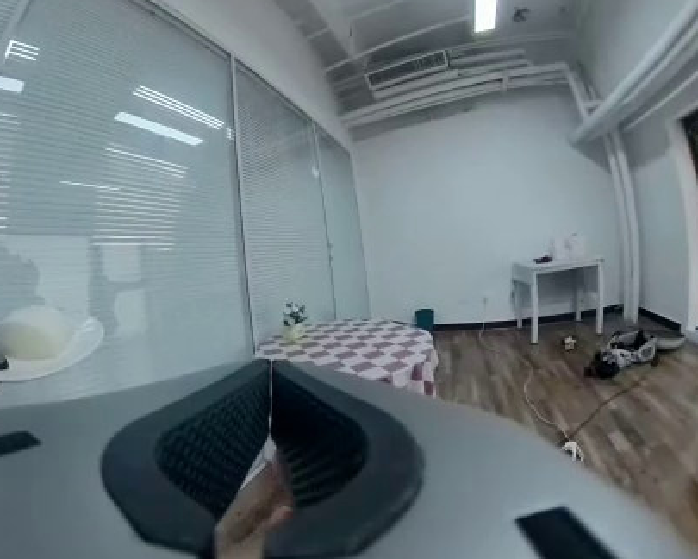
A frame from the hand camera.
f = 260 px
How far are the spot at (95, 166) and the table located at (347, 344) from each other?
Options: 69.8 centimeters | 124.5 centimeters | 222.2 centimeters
124.5 centimeters

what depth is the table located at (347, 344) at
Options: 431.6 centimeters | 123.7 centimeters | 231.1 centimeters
123.7 centimeters

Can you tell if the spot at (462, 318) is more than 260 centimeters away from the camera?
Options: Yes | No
Yes

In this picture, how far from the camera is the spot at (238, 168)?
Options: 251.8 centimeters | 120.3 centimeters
120.3 centimeters

